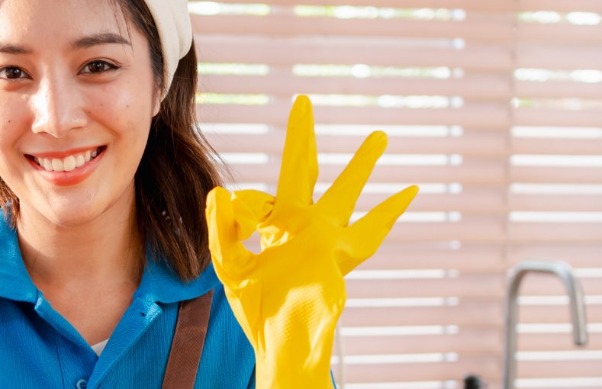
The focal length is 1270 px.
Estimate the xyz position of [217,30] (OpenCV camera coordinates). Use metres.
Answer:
(-0.15, -0.30, 2.33)

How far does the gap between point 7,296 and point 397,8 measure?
1.40 metres

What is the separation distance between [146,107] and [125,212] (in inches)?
5.8

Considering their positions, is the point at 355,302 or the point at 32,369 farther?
the point at 355,302

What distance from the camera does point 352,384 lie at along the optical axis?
2.42 metres

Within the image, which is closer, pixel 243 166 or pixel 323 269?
pixel 323 269

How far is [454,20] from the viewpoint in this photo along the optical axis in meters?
2.49

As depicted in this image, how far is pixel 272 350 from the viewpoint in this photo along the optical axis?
1.10 m

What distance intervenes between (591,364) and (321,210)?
1.55 metres

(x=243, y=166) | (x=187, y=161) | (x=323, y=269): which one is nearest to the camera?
(x=323, y=269)

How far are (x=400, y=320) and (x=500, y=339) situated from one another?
218 mm

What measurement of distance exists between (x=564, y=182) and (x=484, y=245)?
0.65ft

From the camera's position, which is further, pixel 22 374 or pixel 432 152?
pixel 432 152

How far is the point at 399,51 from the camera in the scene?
2456mm

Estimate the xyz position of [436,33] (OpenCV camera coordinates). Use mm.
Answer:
(252, -302, 2451)

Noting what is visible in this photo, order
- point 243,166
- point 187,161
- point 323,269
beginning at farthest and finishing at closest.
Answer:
point 243,166 > point 187,161 > point 323,269

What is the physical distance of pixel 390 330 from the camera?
8.19 ft

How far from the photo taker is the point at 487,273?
254 centimetres

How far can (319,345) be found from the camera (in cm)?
108

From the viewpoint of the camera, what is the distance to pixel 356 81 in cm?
243

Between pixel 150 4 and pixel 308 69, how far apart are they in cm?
125

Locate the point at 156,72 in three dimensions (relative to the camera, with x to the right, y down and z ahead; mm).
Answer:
(-141, -118, 1236)

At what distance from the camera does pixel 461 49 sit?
8.22 feet
